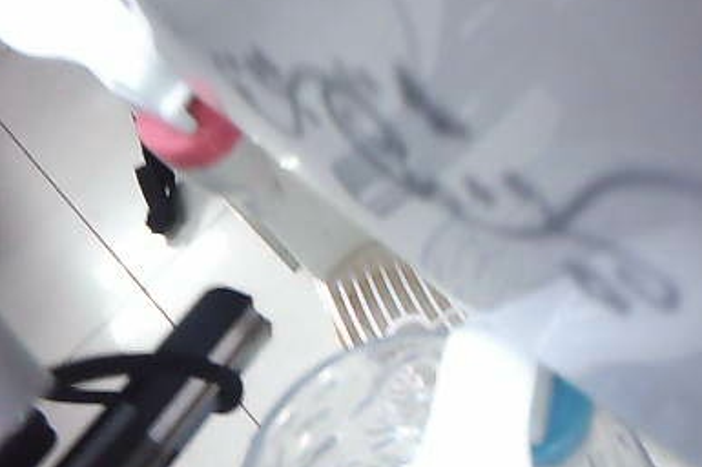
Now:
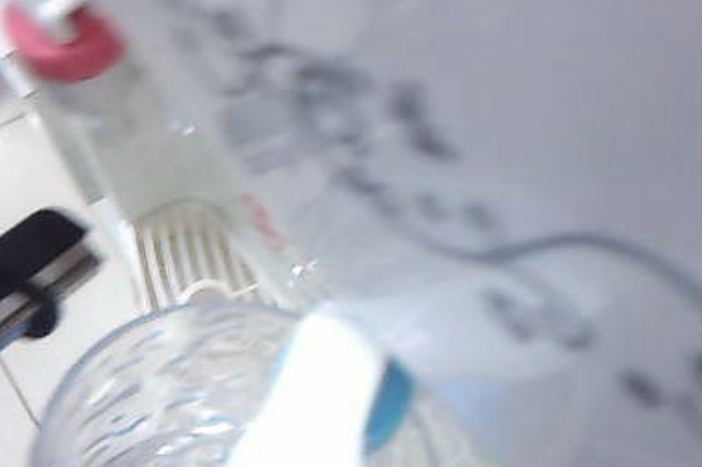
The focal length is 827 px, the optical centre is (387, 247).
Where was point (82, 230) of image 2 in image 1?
[249, 299]
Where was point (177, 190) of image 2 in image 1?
[358, 238]
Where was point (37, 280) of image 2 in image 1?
[216, 355]
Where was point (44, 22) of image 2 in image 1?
[170, 119]
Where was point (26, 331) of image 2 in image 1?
[216, 407]
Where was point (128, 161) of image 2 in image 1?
[305, 223]
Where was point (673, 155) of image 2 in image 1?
[642, 54]
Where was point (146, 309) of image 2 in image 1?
[358, 357]
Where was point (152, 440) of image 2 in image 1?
out of view
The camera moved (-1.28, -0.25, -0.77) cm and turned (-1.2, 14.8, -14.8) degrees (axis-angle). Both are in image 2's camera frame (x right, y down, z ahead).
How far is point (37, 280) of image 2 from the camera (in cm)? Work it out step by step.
In image 1: (216, 355)
Lens distortion: small
With the camera's turn undone = (216, 355) rotated by (1.2, -14.8, 14.8) degrees = (-45, 266)
Shift in x = -45 − 37 = -82 px
Pixels from centre = -45 − 387 = -432 px
Depth = (focal length × move right − pixels from centre × move ahead) / shift = (827 × (-1.28) − (-432) × (-0.77)) / (-82) = (-1058.56 − 332.64) / (-82) = -1391.2 / (-82) = 17.0 cm
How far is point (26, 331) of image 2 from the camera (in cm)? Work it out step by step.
In image 1: (216, 407)
Lens distortion: small
With the camera's turn undone = (216, 407) rotated by (1.2, -14.8, 14.8) degrees = (-60, 321)
Shift in x = -60 − 26 = -86 px
Pixels from centre = -60 − 387 = -447 px
Depth = (focal length × move right − pixels from centre × move ahead) / shift = (827 × (-1.28) − (-447) × (-0.77)) / (-86) = (-1058.56 − 344.19) / (-86) = -1402.75 / (-86) = 16.3 cm
